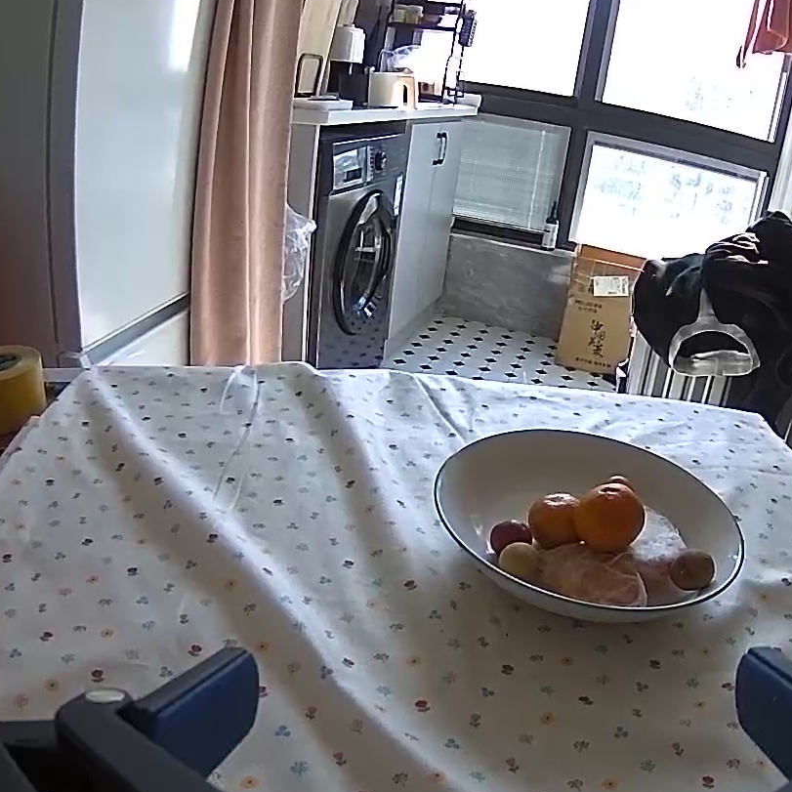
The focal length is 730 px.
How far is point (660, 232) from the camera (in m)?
2.864
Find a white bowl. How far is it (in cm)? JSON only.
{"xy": [488, 483], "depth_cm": 50.6}
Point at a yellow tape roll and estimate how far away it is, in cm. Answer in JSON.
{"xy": [0, 382], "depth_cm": 48.2}
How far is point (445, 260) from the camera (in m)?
2.953
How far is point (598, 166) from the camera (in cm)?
279.0
